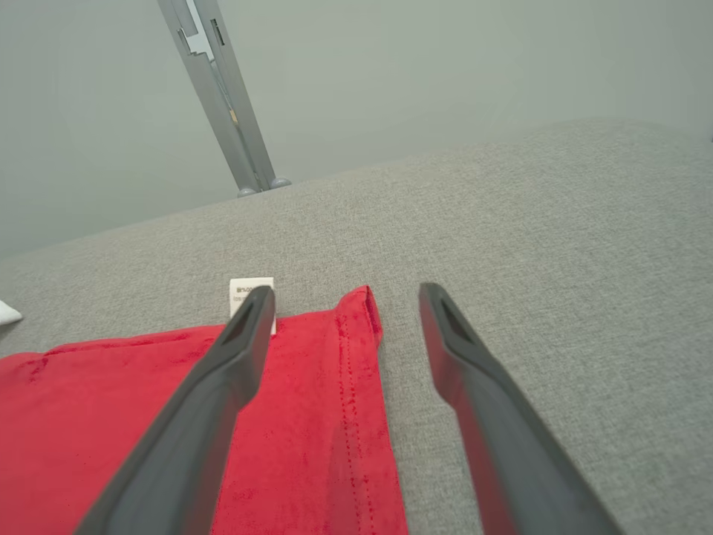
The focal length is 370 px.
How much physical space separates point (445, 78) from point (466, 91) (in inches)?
1.75

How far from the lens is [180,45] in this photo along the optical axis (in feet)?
1.723

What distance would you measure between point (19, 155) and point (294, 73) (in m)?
0.488

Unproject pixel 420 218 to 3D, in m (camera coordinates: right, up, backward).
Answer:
(0.047, 0.036, -0.273)

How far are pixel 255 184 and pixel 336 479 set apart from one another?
620 millimetres

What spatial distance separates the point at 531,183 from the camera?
0.289 m

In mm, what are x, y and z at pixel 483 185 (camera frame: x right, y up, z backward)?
(102, 66, -299)

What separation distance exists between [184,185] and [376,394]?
0.628 metres

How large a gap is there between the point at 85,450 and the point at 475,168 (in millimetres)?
336

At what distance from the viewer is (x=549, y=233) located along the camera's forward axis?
0.240 metres

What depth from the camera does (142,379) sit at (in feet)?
0.635

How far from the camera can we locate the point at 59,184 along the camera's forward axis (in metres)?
0.611

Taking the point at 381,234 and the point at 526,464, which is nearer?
the point at 526,464

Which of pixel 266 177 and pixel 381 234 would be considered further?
pixel 266 177

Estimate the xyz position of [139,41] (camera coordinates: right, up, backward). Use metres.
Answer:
(-0.321, 0.336, -0.512)

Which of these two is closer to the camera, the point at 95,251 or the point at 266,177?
the point at 95,251

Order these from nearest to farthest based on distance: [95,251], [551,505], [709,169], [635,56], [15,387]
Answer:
1. [551,505]
2. [15,387]
3. [709,169]
4. [95,251]
5. [635,56]

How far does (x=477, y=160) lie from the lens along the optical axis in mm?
340

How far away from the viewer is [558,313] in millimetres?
192

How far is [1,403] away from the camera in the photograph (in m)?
0.196

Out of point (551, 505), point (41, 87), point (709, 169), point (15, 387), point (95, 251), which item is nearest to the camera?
point (551, 505)

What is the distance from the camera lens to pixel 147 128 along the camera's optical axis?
584mm

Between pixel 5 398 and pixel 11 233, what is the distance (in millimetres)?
658
